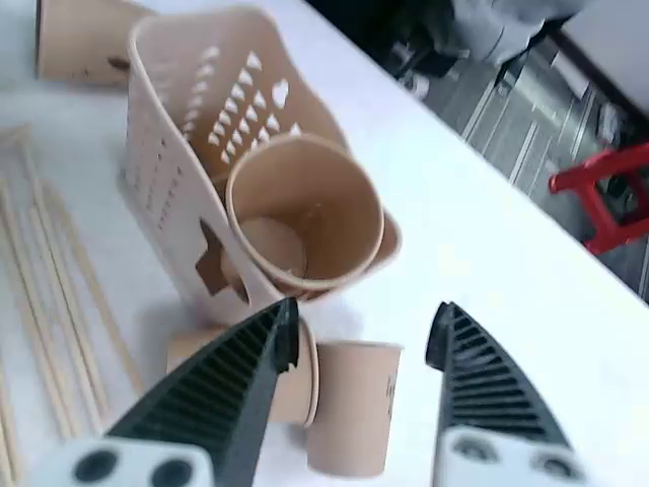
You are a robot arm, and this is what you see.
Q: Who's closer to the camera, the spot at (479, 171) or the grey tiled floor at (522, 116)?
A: the spot at (479, 171)
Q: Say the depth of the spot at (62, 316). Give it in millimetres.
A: roughly 289 millimetres
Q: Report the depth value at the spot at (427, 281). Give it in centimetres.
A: roughly 42.4 centimetres
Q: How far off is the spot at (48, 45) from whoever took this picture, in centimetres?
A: roughly 29.0 centimetres
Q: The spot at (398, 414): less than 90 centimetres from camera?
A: yes
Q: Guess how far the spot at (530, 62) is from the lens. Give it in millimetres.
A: roughly 1957 millimetres
